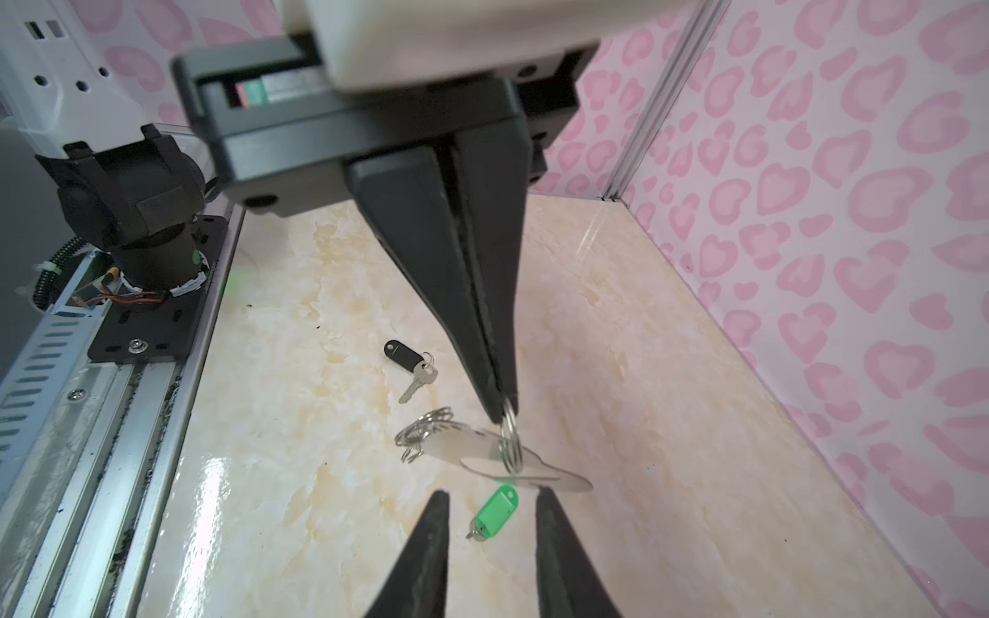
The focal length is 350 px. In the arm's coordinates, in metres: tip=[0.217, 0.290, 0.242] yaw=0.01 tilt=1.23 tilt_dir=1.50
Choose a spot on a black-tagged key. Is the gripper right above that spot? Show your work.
Black-tagged key: pixel (410, 363)
Spot straight below the gripper: (413, 603)
Error right in the picture ≈ -0.033 m
Error up in the picture ≈ 0.195 m
Picture right, in the arm's axes = (cos(yaw), sin(yaw)) = (cos(0.01), sin(0.01)) = (1.000, 0.010)
Picture up, in the arm's axes = (-sin(yaw), cos(yaw)) = (-0.010, 1.000)
Move = error right × picture right + error up × picture up = -0.033 × (1.000, 0.010) + 0.195 × (-0.010, 1.000) = (-0.035, 0.195) m
Goal = tip + move = (0.217, 0.290) + (-0.035, 0.195) = (0.182, 0.485) m
Distance to move = √((-0.035)² + 0.195²) = 0.198 m
Lined up (within 0.02 m)? 0.198 ≥ 0.02, so no
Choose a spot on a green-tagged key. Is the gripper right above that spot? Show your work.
Green-tagged key: pixel (495, 511)
Spot straight below the gripper: (413, 603)
Error right in the picture ≈ 0.064 m
Error up in the picture ≈ 0.062 m
Picture right, in the arm's axes = (cos(yaw), sin(yaw)) = (cos(0.01), sin(0.01)) = (1.000, 0.010)
Picture up, in the arm's axes = (-sin(yaw), cos(yaw)) = (-0.010, 1.000)
Move = error right × picture right + error up × picture up = 0.064 × (1.000, 0.010) + 0.062 × (-0.010, 1.000) = (0.063, 0.063) m
Goal = tip + move = (0.217, 0.290) + (0.063, 0.063) = (0.280, 0.353) m
Distance to move = √(0.063² + 0.063²) = 0.089 m
Lined up (within 0.02 m)? 0.089 ≥ 0.02, so no
